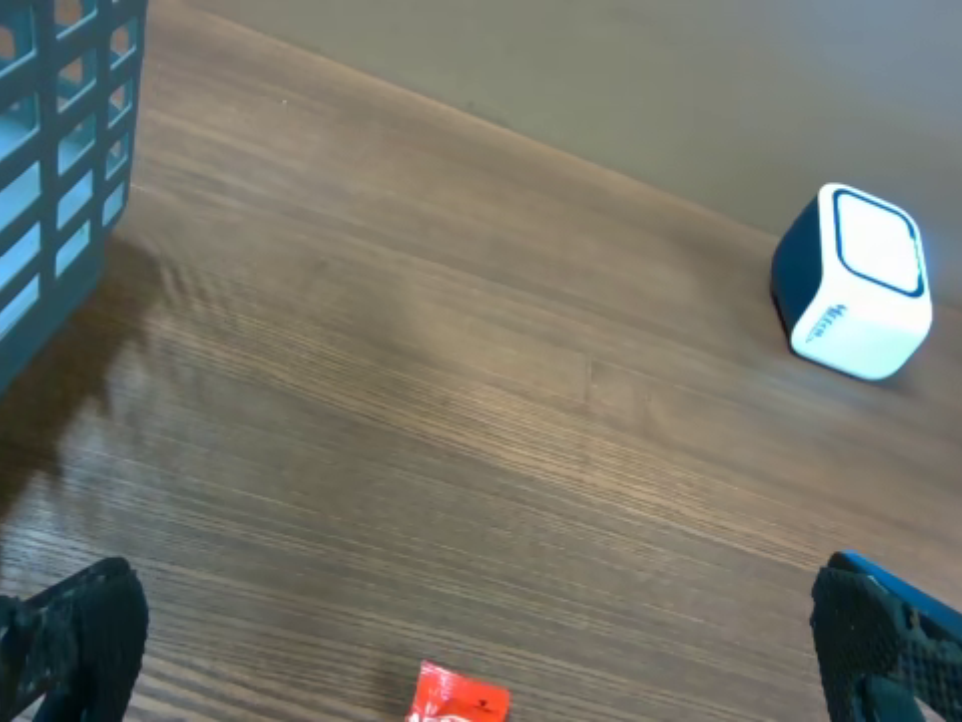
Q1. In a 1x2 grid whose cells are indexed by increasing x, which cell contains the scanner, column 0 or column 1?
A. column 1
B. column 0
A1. A. column 1

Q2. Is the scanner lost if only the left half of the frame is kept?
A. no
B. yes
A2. B. yes

